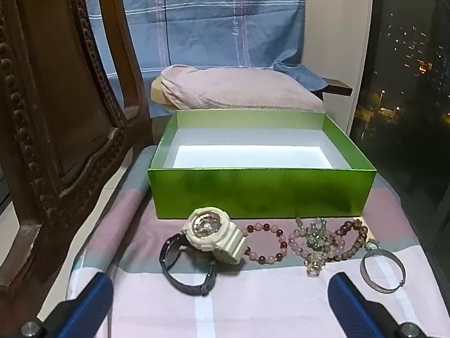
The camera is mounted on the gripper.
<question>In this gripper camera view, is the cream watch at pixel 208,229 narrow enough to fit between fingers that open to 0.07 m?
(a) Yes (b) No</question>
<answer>(a)</answer>
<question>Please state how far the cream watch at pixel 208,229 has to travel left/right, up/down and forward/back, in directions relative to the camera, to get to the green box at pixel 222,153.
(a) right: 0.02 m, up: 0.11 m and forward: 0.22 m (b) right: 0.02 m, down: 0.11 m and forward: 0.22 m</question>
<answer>(a)</answer>
